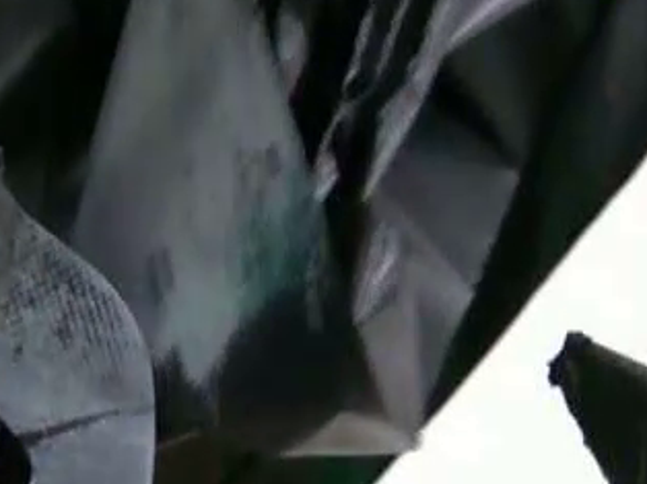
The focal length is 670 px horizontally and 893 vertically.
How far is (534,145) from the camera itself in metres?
0.214

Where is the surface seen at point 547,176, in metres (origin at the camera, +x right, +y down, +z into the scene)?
(0.063, -0.014, 0.212)

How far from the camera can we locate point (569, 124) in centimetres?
21.0

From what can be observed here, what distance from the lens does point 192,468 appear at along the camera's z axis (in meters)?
0.235

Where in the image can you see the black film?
(227, 151)

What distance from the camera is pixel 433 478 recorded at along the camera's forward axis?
0.948 ft

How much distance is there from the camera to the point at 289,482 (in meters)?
0.233

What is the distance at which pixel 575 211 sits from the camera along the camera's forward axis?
210 mm

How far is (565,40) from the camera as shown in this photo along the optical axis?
0.210 meters

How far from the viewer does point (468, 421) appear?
0.286 m
